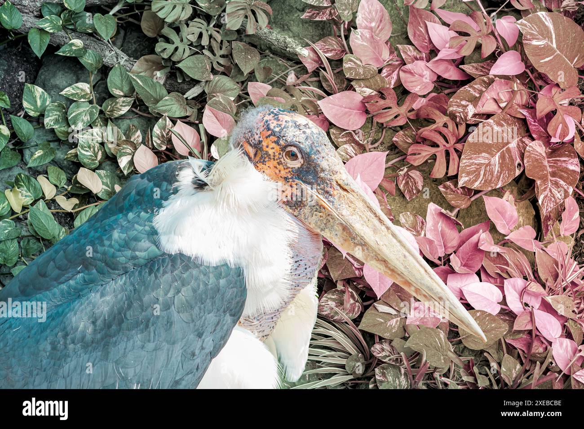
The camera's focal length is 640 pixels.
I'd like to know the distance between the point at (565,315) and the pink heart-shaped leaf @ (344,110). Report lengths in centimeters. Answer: 44.8 centimeters.
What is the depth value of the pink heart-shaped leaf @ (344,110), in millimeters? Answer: 964 millimeters.
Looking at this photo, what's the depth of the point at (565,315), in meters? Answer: 0.954 meters.
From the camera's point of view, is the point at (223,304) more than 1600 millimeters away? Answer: Nope.
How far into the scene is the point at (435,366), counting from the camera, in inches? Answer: 37.4 inches.
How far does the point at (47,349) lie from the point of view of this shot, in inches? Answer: 25.2 inches.
